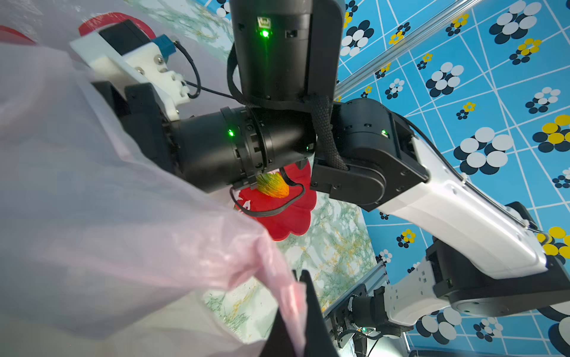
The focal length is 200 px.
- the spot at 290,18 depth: 0.103 m.
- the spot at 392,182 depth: 0.158 m.
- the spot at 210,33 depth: 0.479 m.
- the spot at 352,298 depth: 0.536 m.
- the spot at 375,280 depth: 0.705 m.
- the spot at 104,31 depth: 0.148 m.
